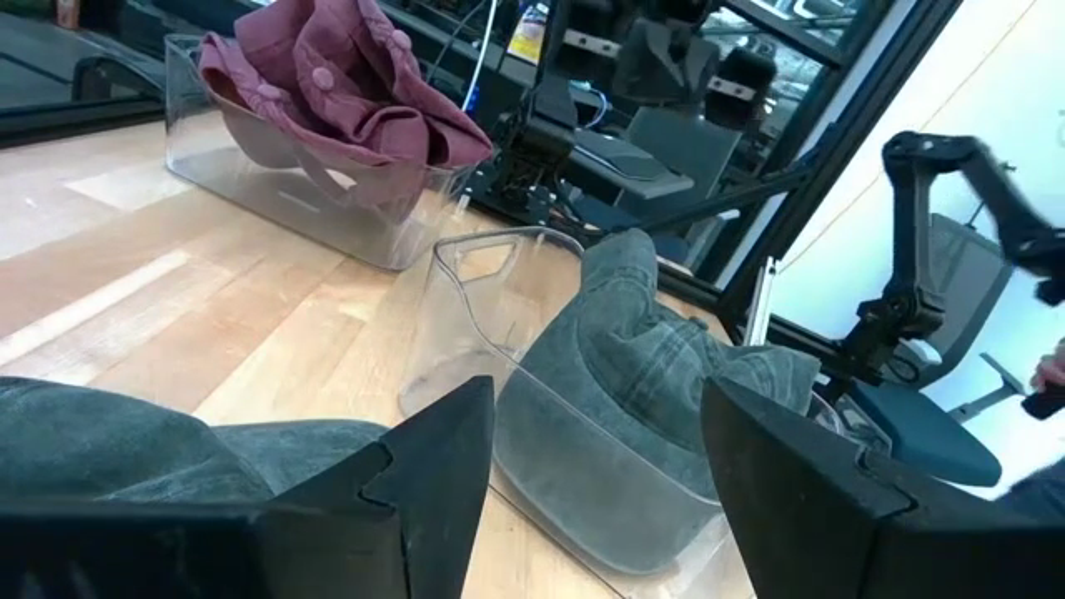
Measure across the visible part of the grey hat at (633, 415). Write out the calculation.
Actual span ~ 16.3 cm
Edges: (550, 528), (701, 323)
Span in pixels = sqrt((701 - 550)**2 + (528 - 323)**2) = 255 px
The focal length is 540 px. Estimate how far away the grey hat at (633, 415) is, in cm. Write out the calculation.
Depth = focal length * actual span / span in pixels = 540 * 16.3 / 255 = 34.5 cm
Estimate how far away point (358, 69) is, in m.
0.454
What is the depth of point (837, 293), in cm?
227.9
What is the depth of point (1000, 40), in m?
1.941
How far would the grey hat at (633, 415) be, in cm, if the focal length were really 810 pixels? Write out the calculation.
Depth = focal length * actual span / span in pixels = 810 * 16.3 / 255 = 51.8 cm
